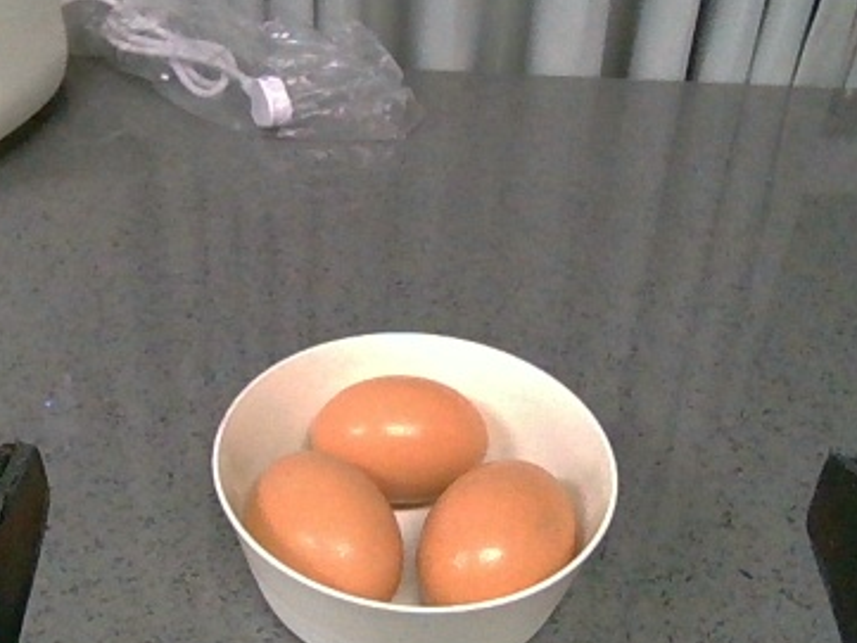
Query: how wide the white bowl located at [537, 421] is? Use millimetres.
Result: Roughly 114 millimetres.
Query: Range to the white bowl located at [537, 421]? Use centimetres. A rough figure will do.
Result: Roughly 31 centimetres.
